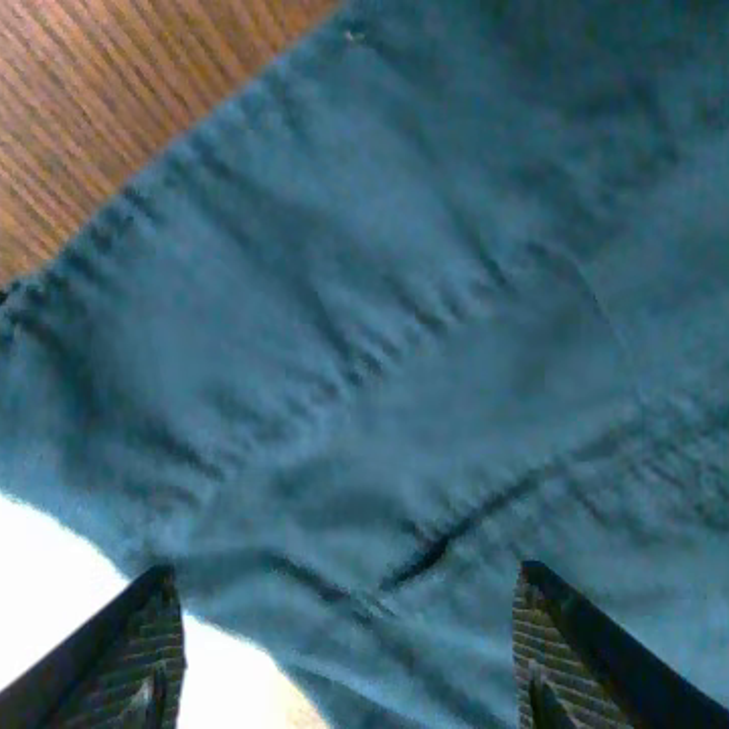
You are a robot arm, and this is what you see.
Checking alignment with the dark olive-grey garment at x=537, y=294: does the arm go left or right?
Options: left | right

right

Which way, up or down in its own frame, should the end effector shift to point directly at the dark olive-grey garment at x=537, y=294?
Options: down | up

up

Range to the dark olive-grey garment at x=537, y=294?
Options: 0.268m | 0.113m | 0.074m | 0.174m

0.113m

